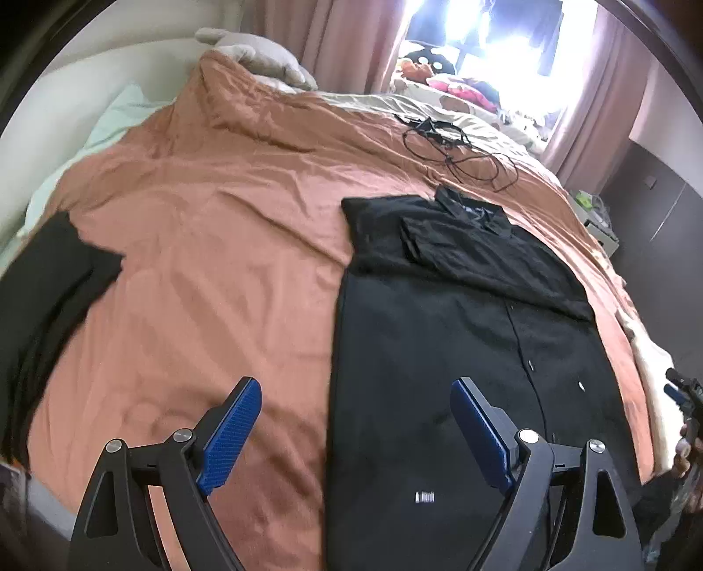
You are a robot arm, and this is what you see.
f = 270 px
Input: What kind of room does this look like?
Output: A bedroom
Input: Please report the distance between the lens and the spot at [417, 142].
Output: about 656 mm
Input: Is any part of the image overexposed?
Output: Yes, the window at the upper right is so bright that it looks washed out.
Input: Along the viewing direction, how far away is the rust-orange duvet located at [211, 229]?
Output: about 346 mm
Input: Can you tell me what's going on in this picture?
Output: A gripper with two blue-padded fingers is held over a bed with an orange-brown cover, where a dark garment is laid out flat near a coiled black cable and another dark piece of fabric lies at the left.
